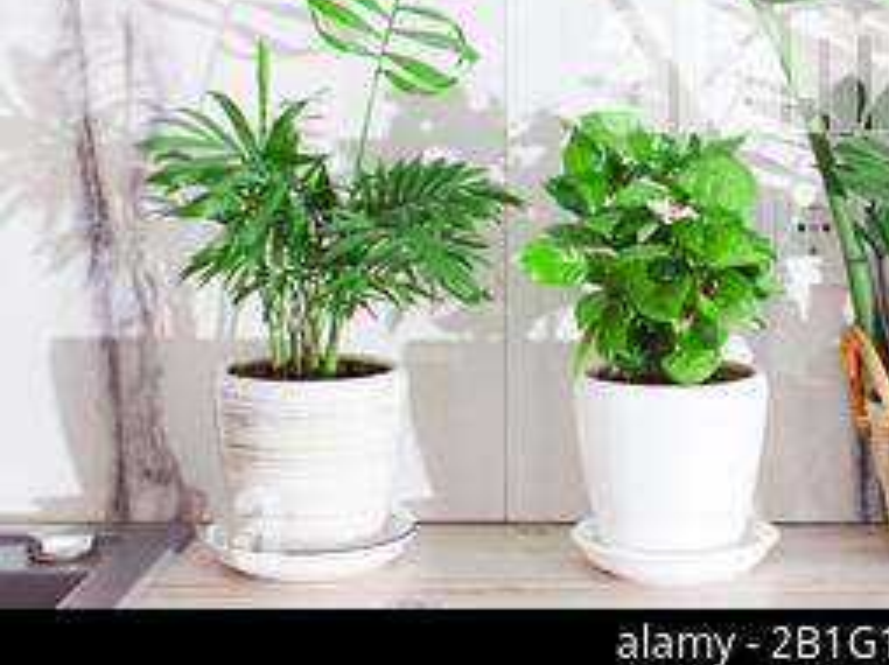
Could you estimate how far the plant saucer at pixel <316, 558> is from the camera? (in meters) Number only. 1.77
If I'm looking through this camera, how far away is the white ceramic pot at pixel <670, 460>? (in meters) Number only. 1.75
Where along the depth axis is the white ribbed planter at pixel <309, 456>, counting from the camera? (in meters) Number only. 1.78
